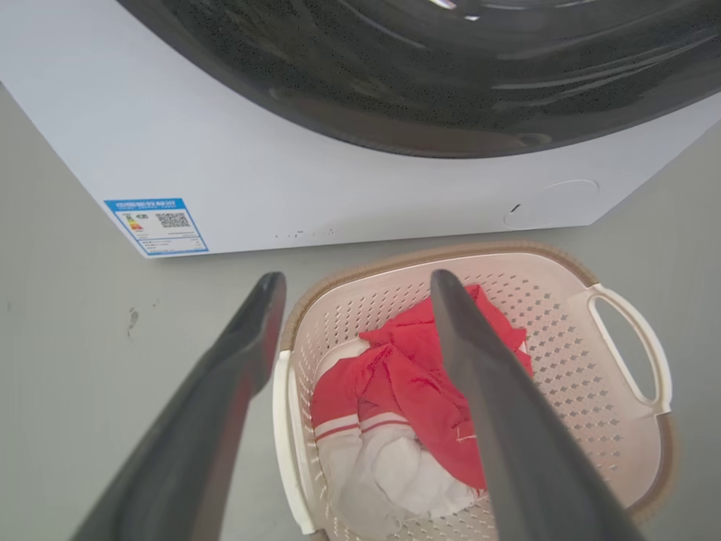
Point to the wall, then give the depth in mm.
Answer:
(563,354), 392 mm

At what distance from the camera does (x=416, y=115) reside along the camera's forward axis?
255mm

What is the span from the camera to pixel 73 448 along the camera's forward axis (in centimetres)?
38.2

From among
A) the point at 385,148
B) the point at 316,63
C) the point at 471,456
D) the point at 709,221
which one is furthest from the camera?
the point at 709,221

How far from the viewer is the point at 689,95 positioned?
252 mm

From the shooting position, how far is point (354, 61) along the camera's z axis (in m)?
0.219

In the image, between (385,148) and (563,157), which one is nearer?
(385,148)

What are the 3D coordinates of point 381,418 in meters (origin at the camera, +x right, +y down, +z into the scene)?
(0.022, 0.148, 0.371)

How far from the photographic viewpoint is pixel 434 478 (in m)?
0.346

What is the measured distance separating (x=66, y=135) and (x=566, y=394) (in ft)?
1.691

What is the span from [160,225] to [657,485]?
0.499 m

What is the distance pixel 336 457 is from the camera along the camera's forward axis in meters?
0.348

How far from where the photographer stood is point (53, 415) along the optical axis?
0.394 meters

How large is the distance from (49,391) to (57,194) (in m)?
0.280

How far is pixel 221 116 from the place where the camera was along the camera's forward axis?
27.3 centimetres

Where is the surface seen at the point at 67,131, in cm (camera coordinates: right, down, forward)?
(-21.8, -10.3, 26.5)

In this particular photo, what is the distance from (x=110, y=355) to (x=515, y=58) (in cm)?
49.6

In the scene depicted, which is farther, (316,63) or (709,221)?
(709,221)
